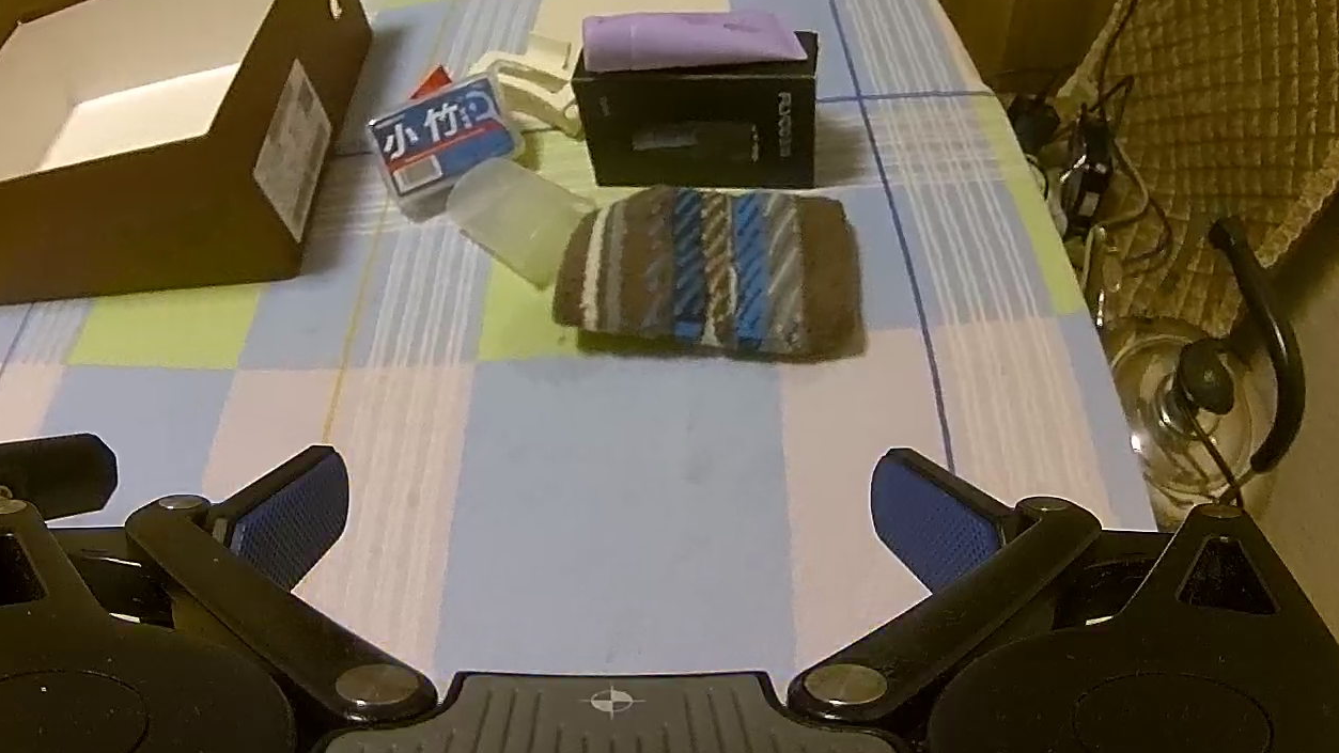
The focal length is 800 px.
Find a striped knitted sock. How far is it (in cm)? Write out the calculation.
Pixel: (710, 272)
Opposite edges: (561, 262), (862, 282)
Size in the image = sqrt((862 - 561)**2 + (282 - 262)**2) = 302 px
Real size ~ 14.7 cm
Distance from the camera = focal length * real size / size in the image = 800 * 14.7 / 302 = 38.9 cm
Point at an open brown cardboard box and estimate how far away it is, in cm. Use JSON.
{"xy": [186, 176], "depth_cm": 39.2}
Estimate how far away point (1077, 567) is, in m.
0.073
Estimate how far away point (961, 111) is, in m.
0.467
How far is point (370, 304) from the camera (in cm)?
43.9
